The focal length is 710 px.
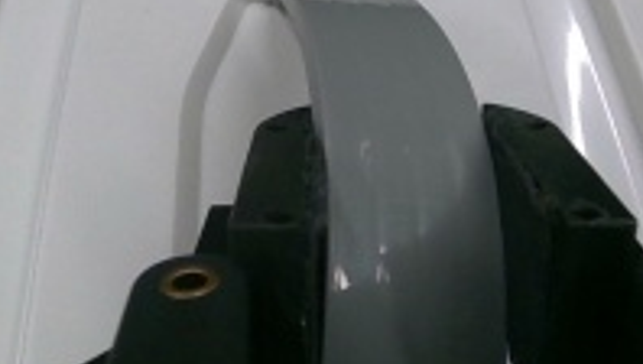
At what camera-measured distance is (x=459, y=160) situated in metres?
0.088

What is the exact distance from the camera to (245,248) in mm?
74

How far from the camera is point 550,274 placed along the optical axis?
0.074 m

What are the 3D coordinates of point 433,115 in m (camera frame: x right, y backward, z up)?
(0.015, -0.091, 0.009)

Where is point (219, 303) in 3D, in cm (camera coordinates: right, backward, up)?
(-0.9, -6.6, -1.1)

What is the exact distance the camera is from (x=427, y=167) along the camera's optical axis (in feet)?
0.285

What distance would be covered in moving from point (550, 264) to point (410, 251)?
16 mm

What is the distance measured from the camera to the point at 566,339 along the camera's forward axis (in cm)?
7.6

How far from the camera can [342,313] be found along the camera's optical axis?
0.258 feet

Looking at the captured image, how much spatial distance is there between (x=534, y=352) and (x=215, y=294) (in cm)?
3.6

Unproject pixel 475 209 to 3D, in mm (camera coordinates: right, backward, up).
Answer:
(19, -85, -3)

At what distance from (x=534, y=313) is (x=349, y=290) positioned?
0.066 feet

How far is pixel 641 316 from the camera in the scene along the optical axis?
0.223 feet

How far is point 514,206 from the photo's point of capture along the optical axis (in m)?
0.081

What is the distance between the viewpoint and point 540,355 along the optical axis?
7.7 cm
